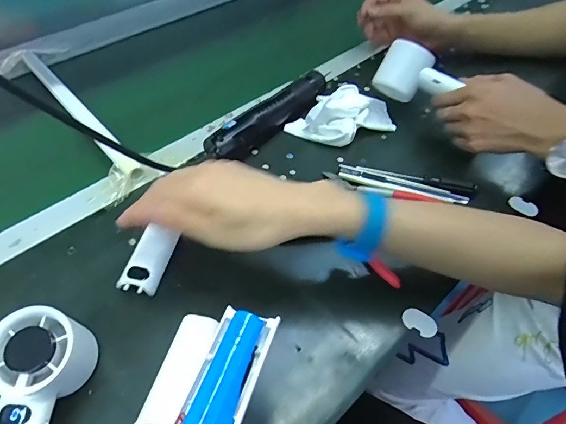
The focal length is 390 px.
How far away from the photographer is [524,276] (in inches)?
11.89

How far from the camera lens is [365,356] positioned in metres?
0.32

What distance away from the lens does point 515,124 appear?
0.39m

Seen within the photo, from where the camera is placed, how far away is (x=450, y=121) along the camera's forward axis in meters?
0.44

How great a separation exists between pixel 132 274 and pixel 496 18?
55.5cm

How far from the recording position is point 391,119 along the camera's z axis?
50.6cm

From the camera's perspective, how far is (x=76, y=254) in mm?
377

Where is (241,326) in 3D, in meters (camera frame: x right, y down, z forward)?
(-0.023, 0.063, 0.211)

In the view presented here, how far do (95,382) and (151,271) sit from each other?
0.10 metres

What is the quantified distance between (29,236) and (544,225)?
0.47 meters

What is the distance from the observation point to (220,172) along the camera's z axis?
283 mm

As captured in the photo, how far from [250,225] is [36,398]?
184 mm

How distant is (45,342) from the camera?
0.27 m

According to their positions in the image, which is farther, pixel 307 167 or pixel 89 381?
pixel 307 167

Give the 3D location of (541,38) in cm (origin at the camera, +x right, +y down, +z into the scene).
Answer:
(36.3, -24.4, 54.1)

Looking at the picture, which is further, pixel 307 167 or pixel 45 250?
pixel 307 167

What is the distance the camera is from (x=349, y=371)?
0.31 meters

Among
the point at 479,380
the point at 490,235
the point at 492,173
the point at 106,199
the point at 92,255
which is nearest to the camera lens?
the point at 490,235

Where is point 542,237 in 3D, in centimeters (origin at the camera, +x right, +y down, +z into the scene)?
(19.9, 1.9, 29.6)

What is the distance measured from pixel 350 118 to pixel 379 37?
264 mm

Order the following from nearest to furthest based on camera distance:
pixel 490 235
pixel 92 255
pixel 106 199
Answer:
pixel 490 235 → pixel 92 255 → pixel 106 199

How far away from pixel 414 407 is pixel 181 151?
0.54m
